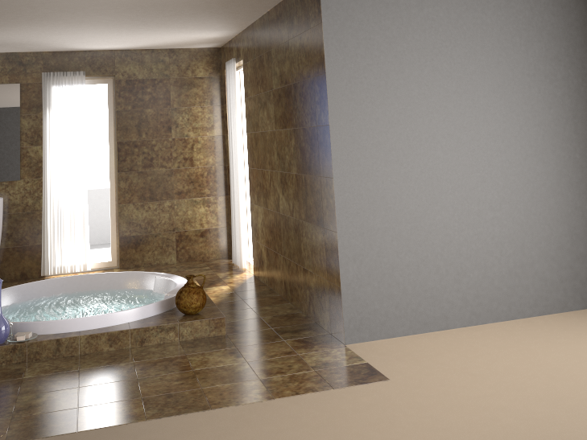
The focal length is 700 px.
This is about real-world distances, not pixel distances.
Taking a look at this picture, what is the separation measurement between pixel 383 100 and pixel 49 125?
4503 millimetres

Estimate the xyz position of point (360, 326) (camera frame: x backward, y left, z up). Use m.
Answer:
(-4.96, -0.44, -0.67)

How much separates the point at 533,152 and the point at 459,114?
0.66m

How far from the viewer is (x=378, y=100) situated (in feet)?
15.9

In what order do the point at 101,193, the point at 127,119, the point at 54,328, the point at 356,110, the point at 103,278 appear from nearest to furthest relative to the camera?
1. the point at 356,110
2. the point at 54,328
3. the point at 103,278
4. the point at 127,119
5. the point at 101,193

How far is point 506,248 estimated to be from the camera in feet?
17.2

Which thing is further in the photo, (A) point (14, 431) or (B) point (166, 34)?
(B) point (166, 34)

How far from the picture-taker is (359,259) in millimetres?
4919

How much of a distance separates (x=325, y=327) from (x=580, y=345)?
1.66 m

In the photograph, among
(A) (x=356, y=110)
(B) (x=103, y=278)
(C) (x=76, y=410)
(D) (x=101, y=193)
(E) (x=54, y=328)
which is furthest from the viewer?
(D) (x=101, y=193)

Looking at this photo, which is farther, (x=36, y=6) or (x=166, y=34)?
(x=166, y=34)

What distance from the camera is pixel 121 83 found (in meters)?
8.02

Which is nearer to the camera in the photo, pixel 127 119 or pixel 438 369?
pixel 438 369

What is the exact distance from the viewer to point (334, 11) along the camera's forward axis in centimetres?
471

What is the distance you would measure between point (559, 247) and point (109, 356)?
10.7ft

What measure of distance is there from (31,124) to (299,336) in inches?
172

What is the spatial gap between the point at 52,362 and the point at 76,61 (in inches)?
160

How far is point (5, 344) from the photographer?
4.95m

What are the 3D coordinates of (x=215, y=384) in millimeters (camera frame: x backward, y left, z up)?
(-4351, 447, -896)

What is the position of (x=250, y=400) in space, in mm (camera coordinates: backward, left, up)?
(-4076, 233, -916)

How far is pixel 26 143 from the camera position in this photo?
25.6 feet

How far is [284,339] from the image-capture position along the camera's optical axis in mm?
5136

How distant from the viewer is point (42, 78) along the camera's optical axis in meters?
7.74
